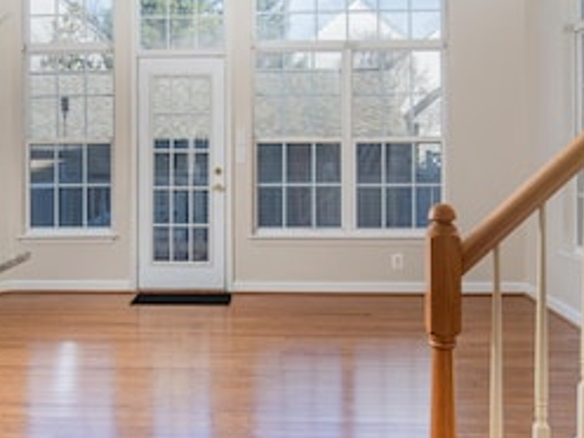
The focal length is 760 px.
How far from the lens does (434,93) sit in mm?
6318

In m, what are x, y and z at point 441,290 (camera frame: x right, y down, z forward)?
(0.35, 0.16, 1.95)

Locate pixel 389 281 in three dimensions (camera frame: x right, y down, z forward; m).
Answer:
(0.75, 0.47, 6.41)

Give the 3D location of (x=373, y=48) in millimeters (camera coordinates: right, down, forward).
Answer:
(646, -1404, 6239)

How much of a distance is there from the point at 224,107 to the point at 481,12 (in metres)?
2.17

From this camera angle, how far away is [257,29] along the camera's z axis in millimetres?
6142

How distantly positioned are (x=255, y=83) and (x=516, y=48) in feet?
6.80

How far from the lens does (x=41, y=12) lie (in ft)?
19.5

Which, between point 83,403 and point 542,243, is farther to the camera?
point 83,403

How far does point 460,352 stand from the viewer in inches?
191

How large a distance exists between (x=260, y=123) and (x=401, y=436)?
3.28 m

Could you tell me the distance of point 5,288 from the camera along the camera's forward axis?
19.8 feet

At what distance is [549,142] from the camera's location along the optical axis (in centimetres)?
586

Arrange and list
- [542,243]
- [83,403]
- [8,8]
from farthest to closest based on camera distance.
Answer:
[8,8] > [83,403] > [542,243]

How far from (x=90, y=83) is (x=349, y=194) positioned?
7.60 ft

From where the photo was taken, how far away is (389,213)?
6.44 m

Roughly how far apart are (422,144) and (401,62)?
2.27 ft

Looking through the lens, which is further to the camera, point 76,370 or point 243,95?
point 243,95

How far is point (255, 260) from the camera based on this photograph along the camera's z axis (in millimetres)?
6307

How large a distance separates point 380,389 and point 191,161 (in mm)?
2769

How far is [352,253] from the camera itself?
6.36 meters

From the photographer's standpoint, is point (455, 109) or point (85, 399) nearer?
point (85, 399)

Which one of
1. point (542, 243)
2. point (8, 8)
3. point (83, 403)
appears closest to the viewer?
point (542, 243)
